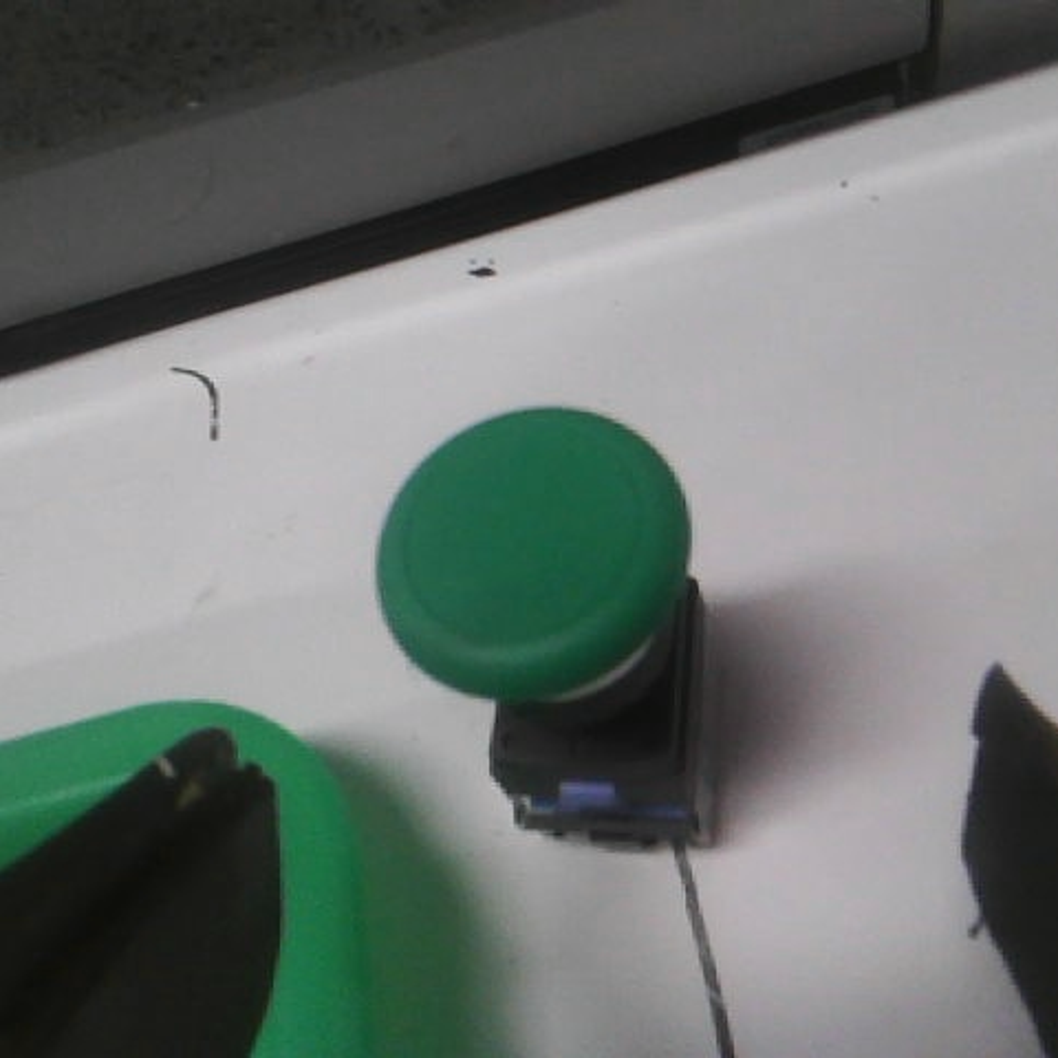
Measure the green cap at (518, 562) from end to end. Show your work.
Physical size ≈ 3.7 cm
Edge pixels: (404, 649), (659, 457)
Size in the image = √((659 − 404)² + (649 − 457)²) = 319 px
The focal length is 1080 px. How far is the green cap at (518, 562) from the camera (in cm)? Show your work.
Distance from the camera = focal length × physical size ÷ size in the image = 1080 × 3.7 ÷ 319 = 12.5 cm
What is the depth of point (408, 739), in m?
0.191
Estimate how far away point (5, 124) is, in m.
0.215
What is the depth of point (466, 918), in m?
0.175
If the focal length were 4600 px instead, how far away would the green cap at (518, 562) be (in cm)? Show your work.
Distance from the camera = focal length × physical size ÷ size in the image = 4600 × 3.7 ÷ 319 = 53.4 cm
